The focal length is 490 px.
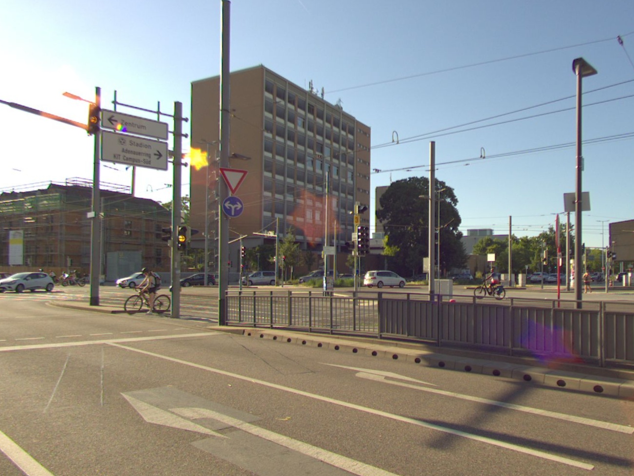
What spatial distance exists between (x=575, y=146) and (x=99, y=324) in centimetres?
1276

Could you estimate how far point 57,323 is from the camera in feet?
47.3

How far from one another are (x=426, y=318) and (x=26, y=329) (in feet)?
32.8

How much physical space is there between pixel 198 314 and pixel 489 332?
41.8 feet

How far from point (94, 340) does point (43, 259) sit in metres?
72.8

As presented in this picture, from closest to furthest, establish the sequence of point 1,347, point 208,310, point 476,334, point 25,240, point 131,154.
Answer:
point 476,334 → point 1,347 → point 131,154 → point 208,310 → point 25,240

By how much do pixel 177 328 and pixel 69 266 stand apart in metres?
55.5

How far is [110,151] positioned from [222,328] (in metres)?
6.32

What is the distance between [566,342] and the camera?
7.05m

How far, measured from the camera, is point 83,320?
15.1 m

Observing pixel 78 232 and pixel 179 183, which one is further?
pixel 78 232

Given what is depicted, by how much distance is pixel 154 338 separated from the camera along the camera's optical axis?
36.8 feet

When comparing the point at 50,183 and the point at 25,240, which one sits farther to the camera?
the point at 50,183

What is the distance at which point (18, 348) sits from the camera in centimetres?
945

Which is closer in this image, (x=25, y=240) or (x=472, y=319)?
(x=472, y=319)

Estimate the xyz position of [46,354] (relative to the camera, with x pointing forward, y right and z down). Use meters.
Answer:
(9.76, -5.10, 2.18)

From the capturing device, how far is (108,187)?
271ft

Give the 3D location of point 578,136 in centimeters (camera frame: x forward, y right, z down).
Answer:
(730, 411, -154)

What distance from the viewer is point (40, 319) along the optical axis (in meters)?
15.7

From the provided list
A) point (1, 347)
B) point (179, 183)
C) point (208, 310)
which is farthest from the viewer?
point (208, 310)

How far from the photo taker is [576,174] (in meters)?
7.28

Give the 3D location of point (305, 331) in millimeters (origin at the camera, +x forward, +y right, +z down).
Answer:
(11637, -248, 2171)

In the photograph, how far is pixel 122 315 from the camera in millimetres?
17339
